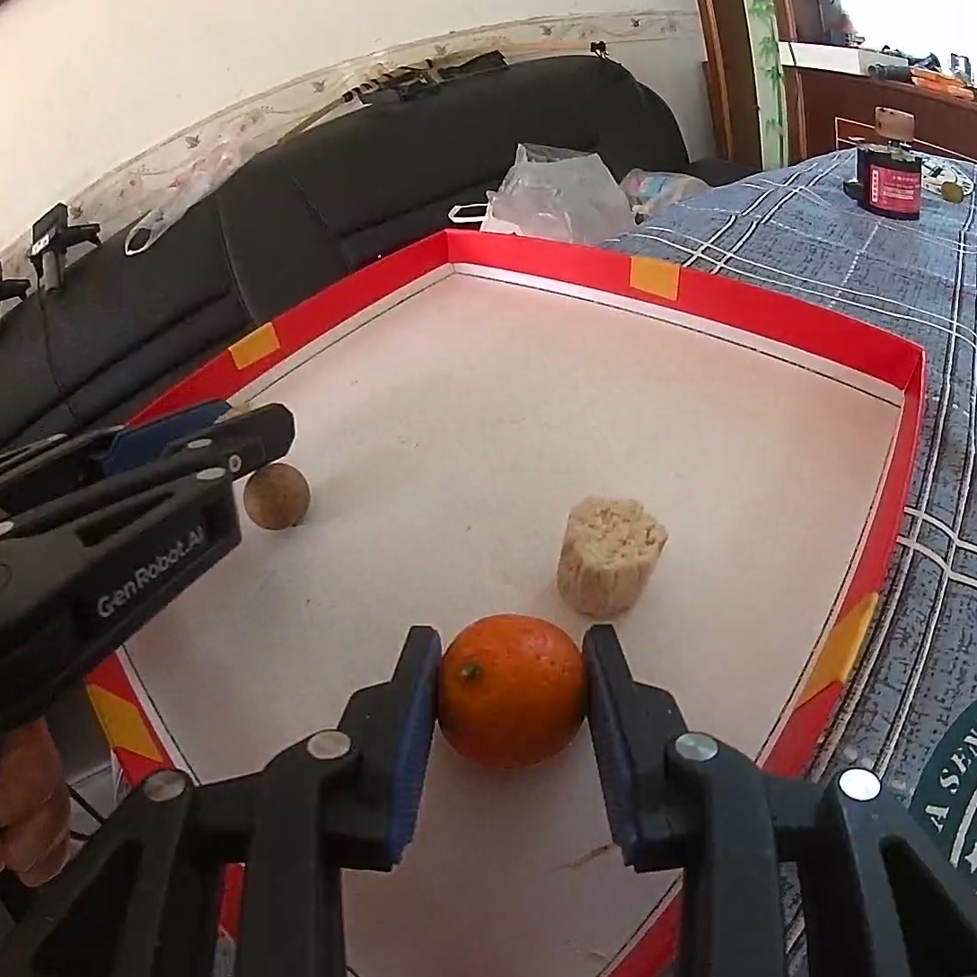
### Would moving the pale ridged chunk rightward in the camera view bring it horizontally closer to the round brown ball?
No.

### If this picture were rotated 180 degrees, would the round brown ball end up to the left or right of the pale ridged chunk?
Right.

